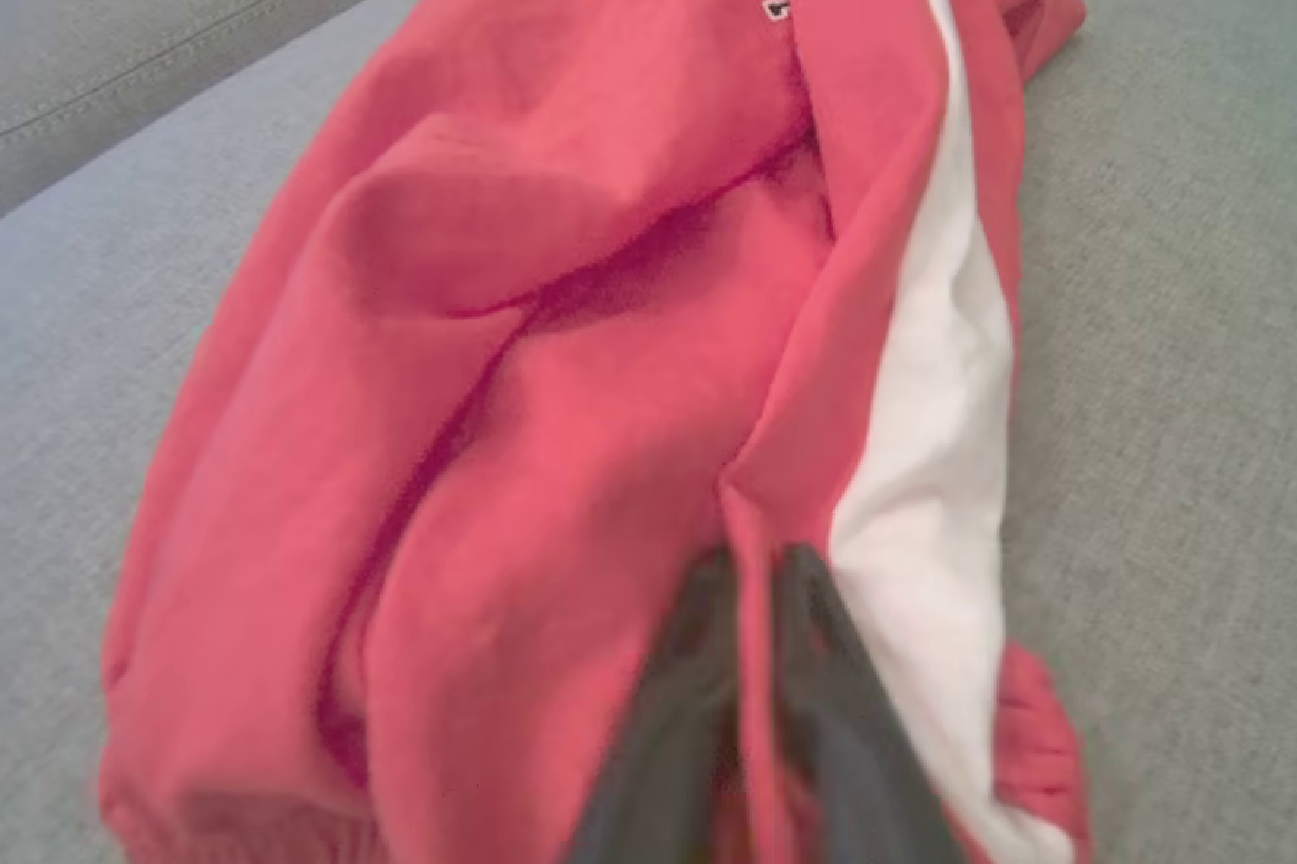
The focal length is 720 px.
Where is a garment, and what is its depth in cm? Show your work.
Position in the image: (521, 389)
Endpoints: (148, 478), (1003, 478)
Size in pixels = 1003 - 148 = 855 px
Actual size ~ 13.2 cm
Distance from the camera = focal length * actual size / size in pixels = 720 * 13.2 / 855 = 11.1 cm
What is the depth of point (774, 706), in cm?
8.2
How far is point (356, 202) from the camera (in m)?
0.101
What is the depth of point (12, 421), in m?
0.147
